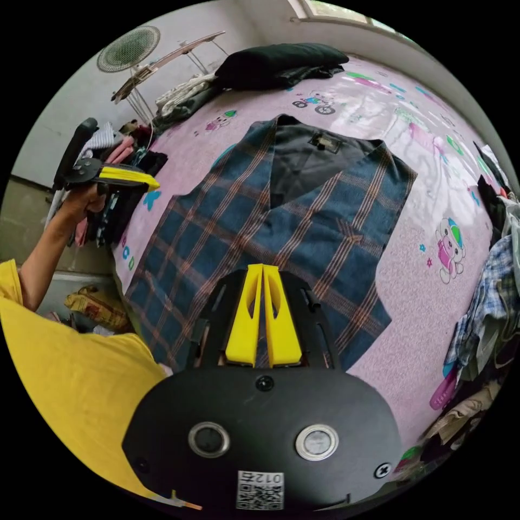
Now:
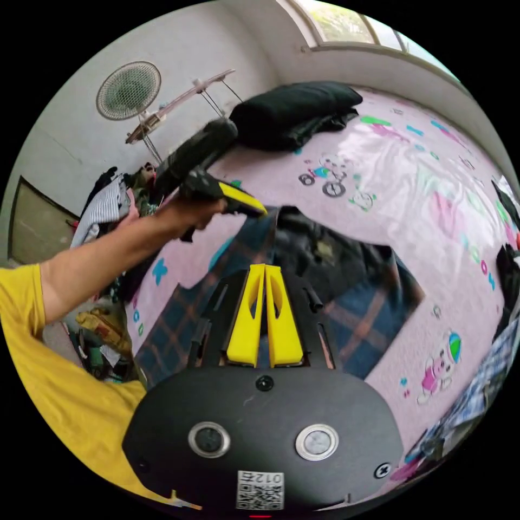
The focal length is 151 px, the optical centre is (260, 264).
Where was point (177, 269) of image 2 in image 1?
[172, 186]
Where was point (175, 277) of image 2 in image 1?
[170, 193]
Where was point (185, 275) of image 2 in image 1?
[182, 187]
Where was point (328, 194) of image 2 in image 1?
[320, 112]
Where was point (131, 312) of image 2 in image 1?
[120, 252]
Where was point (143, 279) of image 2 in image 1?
[133, 215]
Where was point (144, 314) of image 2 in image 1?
[135, 246]
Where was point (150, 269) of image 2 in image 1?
[141, 201]
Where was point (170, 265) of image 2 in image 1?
[164, 187]
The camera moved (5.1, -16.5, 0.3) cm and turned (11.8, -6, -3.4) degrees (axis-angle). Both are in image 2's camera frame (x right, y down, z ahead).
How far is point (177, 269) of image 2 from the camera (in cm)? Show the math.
In image 1: (172, 186)
Lens distortion: too large to triangulate
Depth by eye ≈ 40.6 cm
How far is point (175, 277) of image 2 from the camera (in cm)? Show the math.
In image 1: (170, 193)
Lens distortion: too large to triangulate
Depth by eye ≈ 39.7 cm
